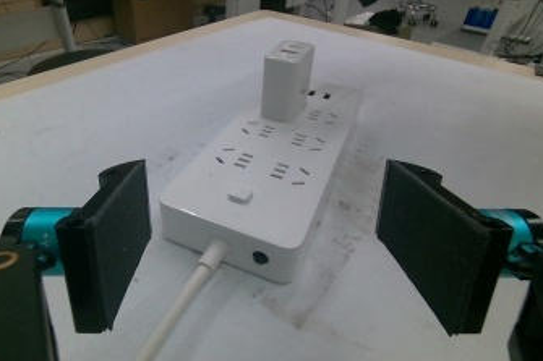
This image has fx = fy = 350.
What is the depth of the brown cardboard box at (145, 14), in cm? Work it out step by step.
Physical size ≈ 59.7 cm
Opposite edges: (114, 14), (192, 14)
Apparent size = 192 - 114 = 78 px
Depth = focal length × physical size / apparent size = 350 × 59.7 / 78 = 267.9 cm
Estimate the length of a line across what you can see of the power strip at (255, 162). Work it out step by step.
Physical size ≈ 8.6 cm
Opposite edges: (210, 144), (326, 191)
Apparent size = √((326 - 210)² + (191 - 144)²) = 125 px
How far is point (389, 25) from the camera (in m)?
2.079
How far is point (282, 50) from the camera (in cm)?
26.2
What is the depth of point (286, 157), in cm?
23.8
